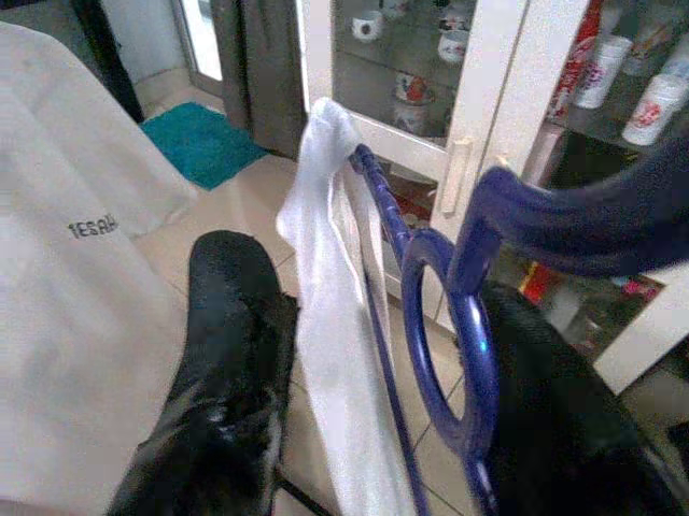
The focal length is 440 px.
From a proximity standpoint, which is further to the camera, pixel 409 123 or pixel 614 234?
pixel 409 123

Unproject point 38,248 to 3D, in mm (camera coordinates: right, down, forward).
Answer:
(-225, -3, 317)

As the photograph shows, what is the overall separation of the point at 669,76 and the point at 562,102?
0.11 meters

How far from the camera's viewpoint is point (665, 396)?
920mm

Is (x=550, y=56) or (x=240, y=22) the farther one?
(x=240, y=22)

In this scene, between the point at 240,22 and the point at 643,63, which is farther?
the point at 240,22

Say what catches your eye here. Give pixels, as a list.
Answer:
- blue hanger (453, 324)

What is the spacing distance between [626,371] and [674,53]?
50.6cm

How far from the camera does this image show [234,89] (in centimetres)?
130.0

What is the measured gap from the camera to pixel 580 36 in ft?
1.63

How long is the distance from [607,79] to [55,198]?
0.64 meters

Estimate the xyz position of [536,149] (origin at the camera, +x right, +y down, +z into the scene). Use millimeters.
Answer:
(274, -147, 613)

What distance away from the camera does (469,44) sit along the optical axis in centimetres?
55.6

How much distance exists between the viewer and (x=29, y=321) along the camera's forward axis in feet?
0.99

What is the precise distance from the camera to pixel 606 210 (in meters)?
0.08

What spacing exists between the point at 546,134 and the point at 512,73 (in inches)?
4.10

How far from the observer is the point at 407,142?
732 mm

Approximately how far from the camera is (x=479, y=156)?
651 millimetres
